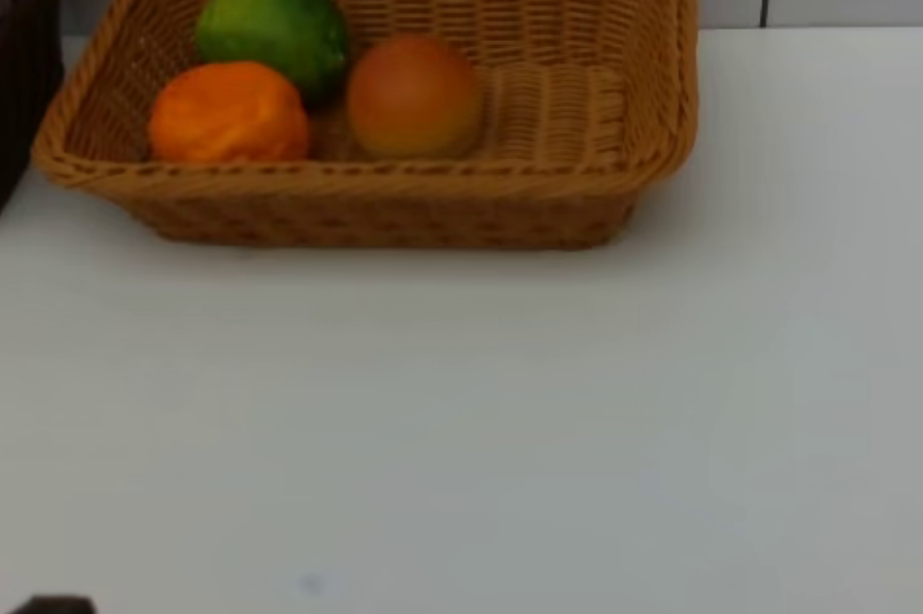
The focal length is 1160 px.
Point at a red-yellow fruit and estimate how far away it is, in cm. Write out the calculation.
Position in the image: (413, 92)
Opposite edges: (348, 96), (481, 96)
Apparent size = 481 − 348 = 133 px
Real size ≈ 6.5 cm
Depth = focal length × real size ÷ apparent size = 1160 × 6.5 ÷ 133 = 56.7 cm
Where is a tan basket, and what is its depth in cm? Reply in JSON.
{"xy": [578, 30], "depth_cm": 62.9}
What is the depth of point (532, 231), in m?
0.533
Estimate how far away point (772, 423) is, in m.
0.471
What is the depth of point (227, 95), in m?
0.540
